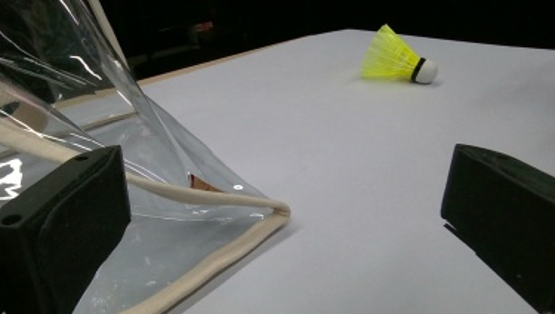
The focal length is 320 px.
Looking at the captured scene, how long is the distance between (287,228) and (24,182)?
8.23 inches

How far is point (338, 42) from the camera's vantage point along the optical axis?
0.629 metres

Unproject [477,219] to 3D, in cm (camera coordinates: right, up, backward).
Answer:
(4.9, -1.5, -8.1)

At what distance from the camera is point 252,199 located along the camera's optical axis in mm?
182

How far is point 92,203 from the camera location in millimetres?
70

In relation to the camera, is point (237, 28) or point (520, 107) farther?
point (237, 28)

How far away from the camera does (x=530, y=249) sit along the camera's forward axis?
0.069 m

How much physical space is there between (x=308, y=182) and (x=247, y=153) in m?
0.065

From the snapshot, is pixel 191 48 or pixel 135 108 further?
pixel 191 48

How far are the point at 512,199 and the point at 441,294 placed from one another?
0.346 ft

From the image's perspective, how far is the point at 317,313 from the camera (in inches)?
5.82

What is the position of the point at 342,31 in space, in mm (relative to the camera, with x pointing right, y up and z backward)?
(143, 276, -712)

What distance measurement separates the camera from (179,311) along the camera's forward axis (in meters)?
0.148

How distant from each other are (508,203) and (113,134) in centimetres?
31.9

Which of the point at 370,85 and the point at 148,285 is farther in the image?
the point at 370,85

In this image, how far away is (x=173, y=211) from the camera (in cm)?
20.8

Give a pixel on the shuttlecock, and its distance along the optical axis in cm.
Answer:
(397, 59), 39.1 cm

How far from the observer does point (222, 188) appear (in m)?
0.227
